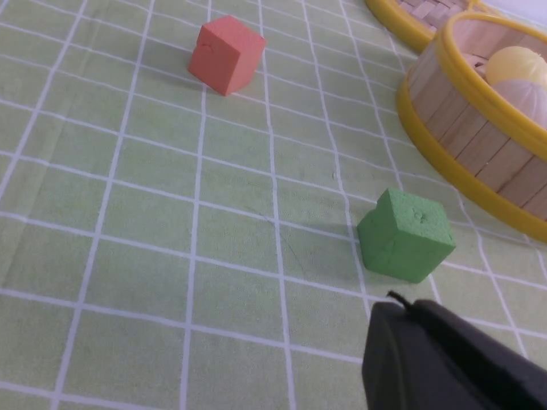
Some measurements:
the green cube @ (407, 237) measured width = 5.2 cm
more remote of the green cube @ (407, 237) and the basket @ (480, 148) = the basket
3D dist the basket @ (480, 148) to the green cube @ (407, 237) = 13.5 cm
